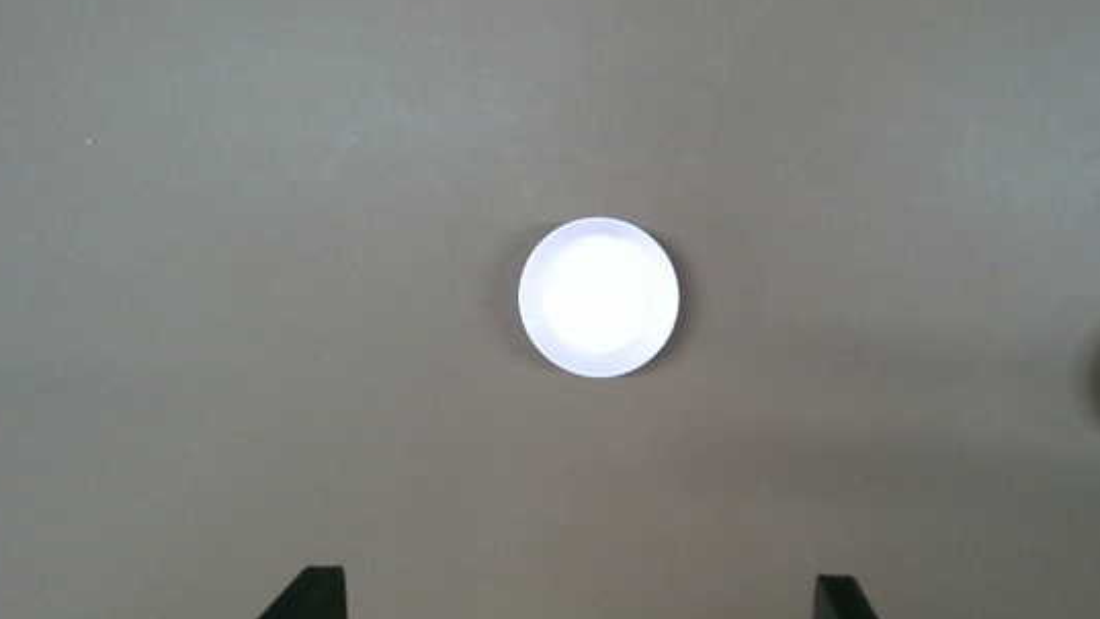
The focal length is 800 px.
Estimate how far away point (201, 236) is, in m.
0.63
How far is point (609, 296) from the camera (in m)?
0.63
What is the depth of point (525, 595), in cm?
66.4
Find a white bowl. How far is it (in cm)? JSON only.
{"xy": [599, 285], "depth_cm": 62.9}
